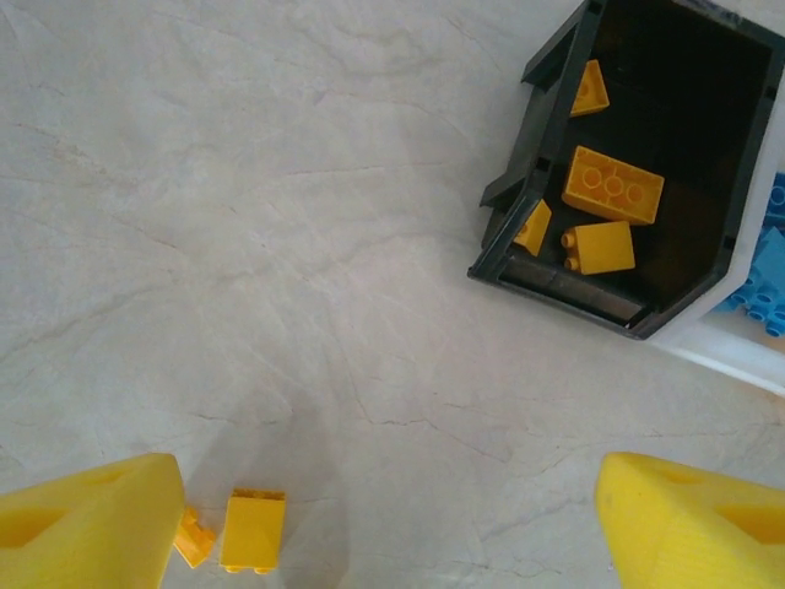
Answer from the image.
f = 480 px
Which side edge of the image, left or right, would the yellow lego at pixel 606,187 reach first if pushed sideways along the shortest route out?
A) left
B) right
B)

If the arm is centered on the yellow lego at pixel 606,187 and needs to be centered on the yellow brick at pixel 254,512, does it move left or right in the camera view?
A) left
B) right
A)

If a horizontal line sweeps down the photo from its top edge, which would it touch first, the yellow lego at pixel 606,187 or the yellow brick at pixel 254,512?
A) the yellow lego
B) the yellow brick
A)

